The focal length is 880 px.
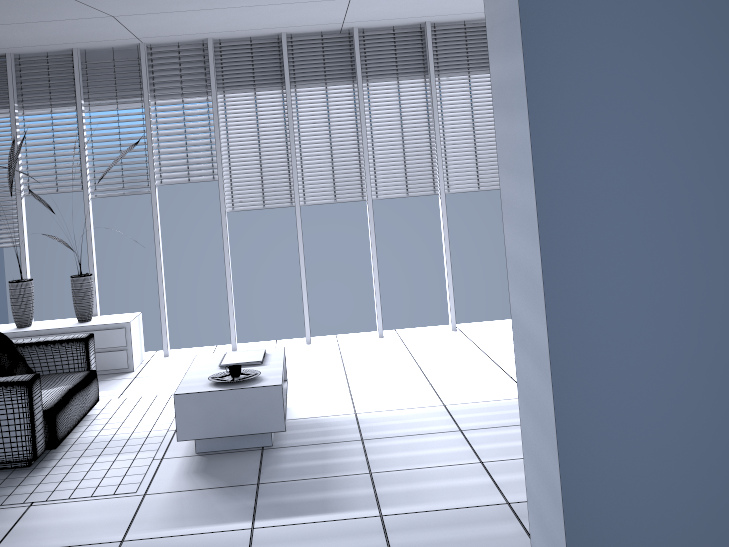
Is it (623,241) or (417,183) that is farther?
(417,183)

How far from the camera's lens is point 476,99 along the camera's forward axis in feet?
28.7

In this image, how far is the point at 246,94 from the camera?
8.54 metres

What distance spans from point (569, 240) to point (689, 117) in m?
0.49

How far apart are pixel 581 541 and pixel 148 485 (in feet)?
9.93

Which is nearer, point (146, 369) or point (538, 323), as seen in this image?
point (538, 323)

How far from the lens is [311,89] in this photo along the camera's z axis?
338 inches

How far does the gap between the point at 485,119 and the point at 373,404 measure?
3.64 meters

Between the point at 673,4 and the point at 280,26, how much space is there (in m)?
6.07

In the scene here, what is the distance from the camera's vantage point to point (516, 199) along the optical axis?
228 centimetres

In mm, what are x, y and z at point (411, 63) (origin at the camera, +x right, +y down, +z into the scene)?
(472, -2085, 8622)

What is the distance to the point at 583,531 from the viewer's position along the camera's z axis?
257cm

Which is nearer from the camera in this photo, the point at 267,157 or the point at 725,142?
the point at 725,142

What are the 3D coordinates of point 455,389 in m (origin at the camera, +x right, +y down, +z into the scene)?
(0.65, 0.82, 6.56)

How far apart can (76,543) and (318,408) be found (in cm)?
232

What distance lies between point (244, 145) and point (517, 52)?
670 cm

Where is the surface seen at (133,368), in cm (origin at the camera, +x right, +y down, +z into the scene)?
(-208, 85, 804)

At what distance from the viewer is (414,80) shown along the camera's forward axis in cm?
867

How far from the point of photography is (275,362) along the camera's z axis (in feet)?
19.8

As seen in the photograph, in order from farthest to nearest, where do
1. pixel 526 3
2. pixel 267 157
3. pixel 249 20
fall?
pixel 267 157 > pixel 249 20 > pixel 526 3

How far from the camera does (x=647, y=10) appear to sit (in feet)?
7.98

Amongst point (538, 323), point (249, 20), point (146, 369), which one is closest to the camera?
point (538, 323)

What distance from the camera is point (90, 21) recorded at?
704cm
